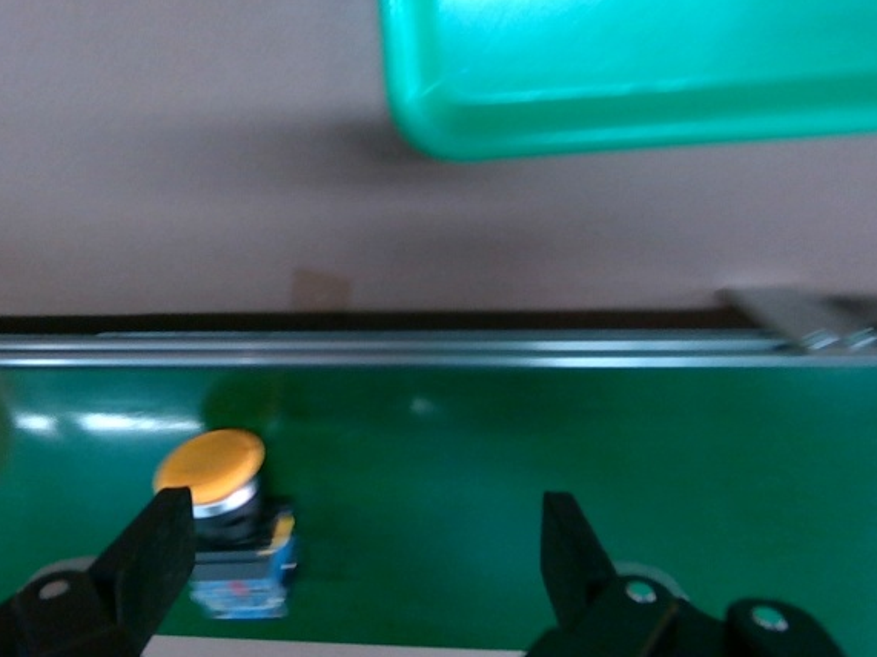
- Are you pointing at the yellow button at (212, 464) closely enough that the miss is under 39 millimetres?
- no
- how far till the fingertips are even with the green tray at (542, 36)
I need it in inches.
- 4 inches or so.
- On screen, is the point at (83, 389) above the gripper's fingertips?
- Yes.
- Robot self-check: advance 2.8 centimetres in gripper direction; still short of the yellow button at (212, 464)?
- yes
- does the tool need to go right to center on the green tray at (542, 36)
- yes
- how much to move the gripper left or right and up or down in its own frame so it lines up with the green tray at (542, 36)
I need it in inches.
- Move 3 inches to the right and 6 inches up.
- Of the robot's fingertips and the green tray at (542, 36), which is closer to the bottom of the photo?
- The robot's fingertips are nearer the bottom of the photo than the green tray at (542, 36).
